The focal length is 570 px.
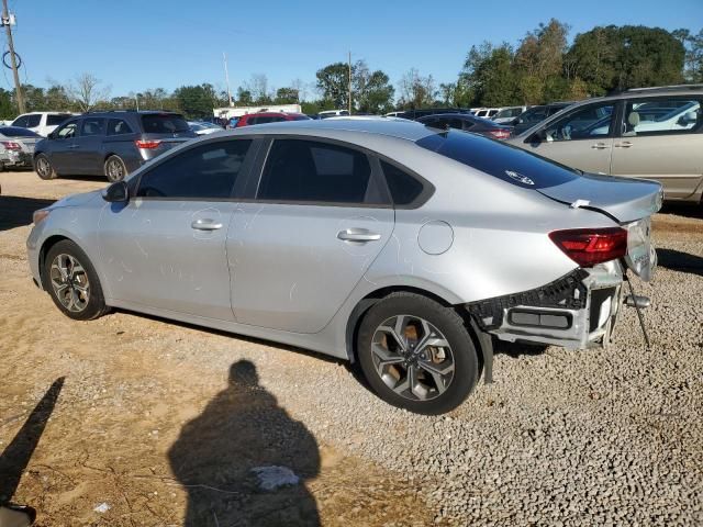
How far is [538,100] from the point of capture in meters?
55.4

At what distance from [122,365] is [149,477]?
1405 millimetres

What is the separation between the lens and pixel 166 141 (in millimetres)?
12391

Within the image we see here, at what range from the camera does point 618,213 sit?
2.87 metres

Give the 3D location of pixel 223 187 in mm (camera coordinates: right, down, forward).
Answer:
(-855, -510, 3785)

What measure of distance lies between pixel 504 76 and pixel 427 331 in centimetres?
5922

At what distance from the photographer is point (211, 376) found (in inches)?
148

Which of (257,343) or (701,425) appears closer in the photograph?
(701,425)

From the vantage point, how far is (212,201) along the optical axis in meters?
3.79

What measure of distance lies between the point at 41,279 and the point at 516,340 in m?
4.01

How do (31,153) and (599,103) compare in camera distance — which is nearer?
(599,103)

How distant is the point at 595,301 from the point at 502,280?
1.59 feet

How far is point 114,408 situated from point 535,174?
2.87 meters

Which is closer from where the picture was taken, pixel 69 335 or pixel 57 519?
pixel 57 519

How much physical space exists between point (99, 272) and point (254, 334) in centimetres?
151

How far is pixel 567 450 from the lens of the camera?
286 cm

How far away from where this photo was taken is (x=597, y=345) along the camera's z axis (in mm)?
2926

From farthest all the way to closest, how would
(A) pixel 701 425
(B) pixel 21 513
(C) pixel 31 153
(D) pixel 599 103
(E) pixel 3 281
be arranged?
(C) pixel 31 153, (D) pixel 599 103, (E) pixel 3 281, (A) pixel 701 425, (B) pixel 21 513

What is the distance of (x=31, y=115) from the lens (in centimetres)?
2103

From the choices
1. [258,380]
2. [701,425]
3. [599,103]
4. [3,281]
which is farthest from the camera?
[599,103]

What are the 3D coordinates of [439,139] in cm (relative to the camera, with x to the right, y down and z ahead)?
(54, -76, 349)

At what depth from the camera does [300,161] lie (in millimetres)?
3562

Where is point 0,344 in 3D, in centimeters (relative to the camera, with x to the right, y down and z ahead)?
(-271, 62, 438)
